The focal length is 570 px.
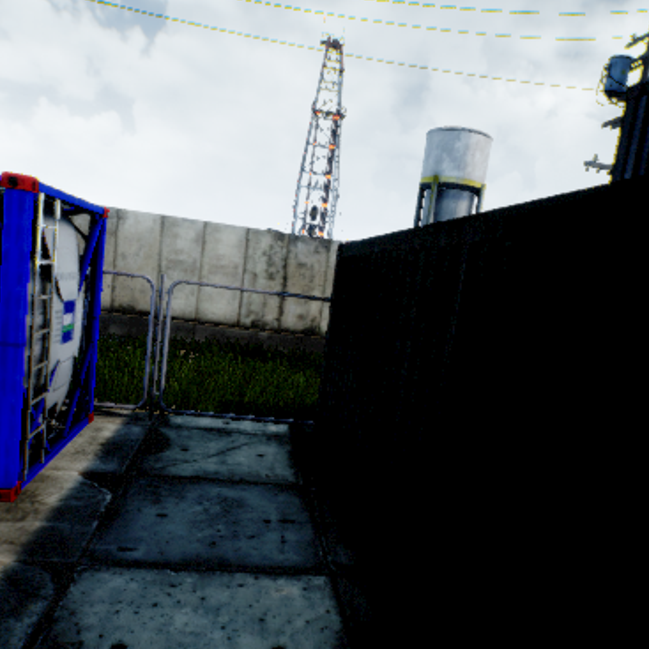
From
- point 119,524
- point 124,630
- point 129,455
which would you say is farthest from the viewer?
point 129,455

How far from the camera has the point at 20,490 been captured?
5519mm

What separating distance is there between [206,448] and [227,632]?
3967mm

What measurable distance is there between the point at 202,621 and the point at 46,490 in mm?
2689

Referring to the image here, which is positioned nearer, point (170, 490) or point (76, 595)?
point (76, 595)

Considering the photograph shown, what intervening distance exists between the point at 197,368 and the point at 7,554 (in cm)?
810

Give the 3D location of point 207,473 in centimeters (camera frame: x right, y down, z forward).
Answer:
(-141, 180, 672)

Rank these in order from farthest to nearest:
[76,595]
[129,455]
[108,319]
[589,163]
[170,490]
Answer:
[108,319] > [589,163] > [129,455] > [170,490] > [76,595]

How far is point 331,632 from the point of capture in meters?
3.92

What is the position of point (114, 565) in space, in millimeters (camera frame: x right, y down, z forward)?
(-1696, 1944, 4460)

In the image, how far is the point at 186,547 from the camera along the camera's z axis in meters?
4.88

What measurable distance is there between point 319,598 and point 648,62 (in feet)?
47.4

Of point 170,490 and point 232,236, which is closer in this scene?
point 170,490

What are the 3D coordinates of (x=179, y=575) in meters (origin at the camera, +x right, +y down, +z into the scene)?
(-1.16, 2.02, 4.42)

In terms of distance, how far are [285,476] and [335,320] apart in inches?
100

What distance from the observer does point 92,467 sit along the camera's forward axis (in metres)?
6.43

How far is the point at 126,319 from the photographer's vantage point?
54.6 feet

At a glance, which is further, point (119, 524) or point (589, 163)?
point (589, 163)

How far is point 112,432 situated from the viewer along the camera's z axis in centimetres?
779

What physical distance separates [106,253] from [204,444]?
1044 cm

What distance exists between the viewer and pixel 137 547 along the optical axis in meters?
4.78

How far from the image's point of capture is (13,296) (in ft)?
17.0

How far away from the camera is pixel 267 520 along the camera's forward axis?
5.61m
